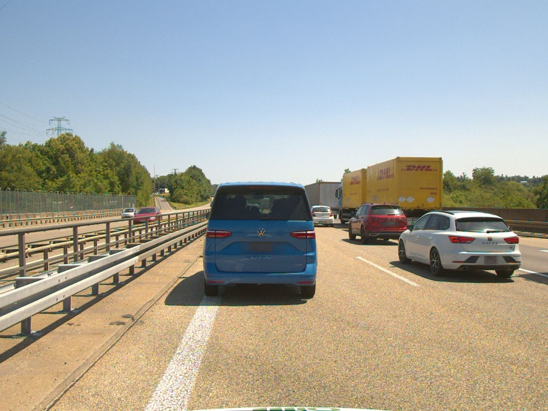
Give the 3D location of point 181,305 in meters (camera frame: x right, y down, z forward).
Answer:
(-1.42, 1.46, 8.45)

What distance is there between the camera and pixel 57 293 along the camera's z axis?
598 cm

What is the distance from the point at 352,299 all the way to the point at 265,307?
1650mm

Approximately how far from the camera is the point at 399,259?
16188 mm

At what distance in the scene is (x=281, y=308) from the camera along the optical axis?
331 inches

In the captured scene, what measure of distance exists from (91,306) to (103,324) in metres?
1.18

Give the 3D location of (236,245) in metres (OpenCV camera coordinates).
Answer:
(-0.59, 0.61, 8.78)

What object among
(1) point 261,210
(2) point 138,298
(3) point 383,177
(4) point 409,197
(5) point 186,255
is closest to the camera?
(2) point 138,298

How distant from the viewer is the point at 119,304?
8013 mm

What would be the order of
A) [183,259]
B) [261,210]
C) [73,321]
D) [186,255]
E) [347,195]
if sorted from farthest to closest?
[347,195] → [186,255] → [183,259] → [261,210] → [73,321]

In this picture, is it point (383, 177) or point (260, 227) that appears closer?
point (260, 227)

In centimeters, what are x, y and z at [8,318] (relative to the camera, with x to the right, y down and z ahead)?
(-225, 91, 467)

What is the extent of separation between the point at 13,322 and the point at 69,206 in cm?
7295

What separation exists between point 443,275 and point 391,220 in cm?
998

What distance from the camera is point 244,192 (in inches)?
349

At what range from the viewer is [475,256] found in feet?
38.9

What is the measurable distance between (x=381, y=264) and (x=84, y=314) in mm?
9033

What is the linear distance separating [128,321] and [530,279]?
8.89m

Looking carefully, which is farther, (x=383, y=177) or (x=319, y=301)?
(x=383, y=177)

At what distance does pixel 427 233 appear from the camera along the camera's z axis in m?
13.4

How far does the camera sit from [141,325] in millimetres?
6988

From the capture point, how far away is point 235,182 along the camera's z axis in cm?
909
